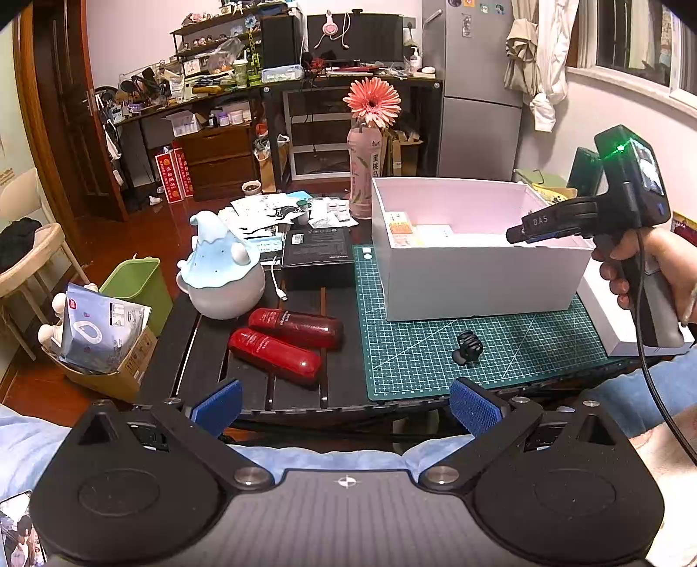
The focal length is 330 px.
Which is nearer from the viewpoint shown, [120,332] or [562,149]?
[120,332]

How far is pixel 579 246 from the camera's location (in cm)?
37.7

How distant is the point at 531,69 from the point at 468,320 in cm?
158.7

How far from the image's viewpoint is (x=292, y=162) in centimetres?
202.7

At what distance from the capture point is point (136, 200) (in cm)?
198.7

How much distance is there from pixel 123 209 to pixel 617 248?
8.181ft

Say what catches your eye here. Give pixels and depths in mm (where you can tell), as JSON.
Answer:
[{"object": "white open box", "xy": [479, 284], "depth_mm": 378}, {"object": "green bin", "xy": [140, 288]}, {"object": "green cutting mat", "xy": [436, 349], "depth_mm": 381}, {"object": "blue-and-white ceramic pot", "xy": [220, 275], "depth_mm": 375}, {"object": "black clip", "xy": [468, 351], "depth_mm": 348}, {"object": "black box", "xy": [318, 253], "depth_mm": 461}]

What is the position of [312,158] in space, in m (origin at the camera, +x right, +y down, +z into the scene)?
(-0.241, -0.998, 2.046)

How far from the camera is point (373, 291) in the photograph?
46.1cm

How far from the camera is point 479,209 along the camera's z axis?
0.532 m

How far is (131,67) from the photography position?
1.466 m

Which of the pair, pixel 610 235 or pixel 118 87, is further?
pixel 118 87

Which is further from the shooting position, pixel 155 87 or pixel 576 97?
pixel 155 87

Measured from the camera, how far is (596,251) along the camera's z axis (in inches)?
8.94

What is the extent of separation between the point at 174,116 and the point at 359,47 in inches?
48.98

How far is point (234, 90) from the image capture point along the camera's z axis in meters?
1.509

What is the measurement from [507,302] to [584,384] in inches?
6.53

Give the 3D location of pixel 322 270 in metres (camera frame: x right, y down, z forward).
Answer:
(-0.036, -0.048, 0.450)
